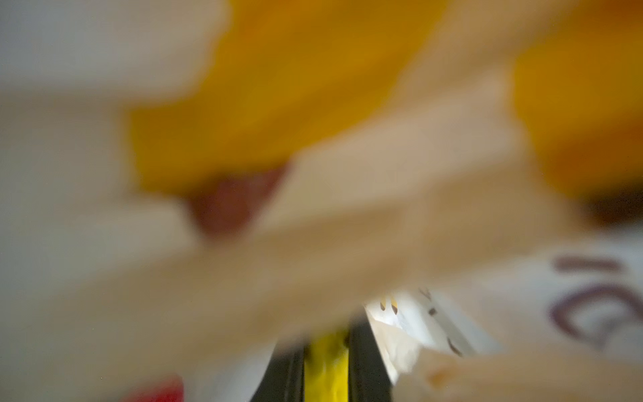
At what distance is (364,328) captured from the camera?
7.9 cm

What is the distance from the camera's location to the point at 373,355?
0.068m
